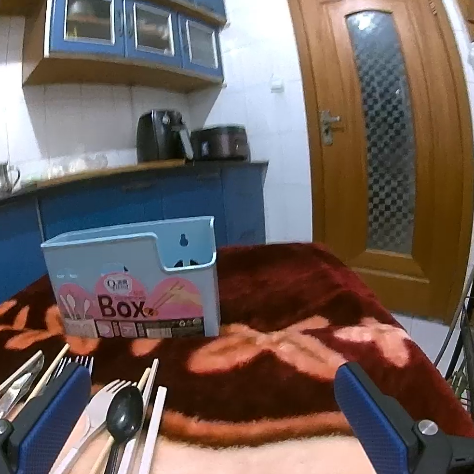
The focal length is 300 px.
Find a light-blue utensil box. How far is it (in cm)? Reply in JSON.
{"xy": [144, 279], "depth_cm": 28.2}
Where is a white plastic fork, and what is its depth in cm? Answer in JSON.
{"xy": [96, 412], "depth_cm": 19.2}
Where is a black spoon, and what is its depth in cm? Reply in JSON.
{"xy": [126, 410], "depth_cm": 17.5}
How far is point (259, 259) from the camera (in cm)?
50.2
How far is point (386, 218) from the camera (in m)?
1.260
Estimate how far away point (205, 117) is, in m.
1.674
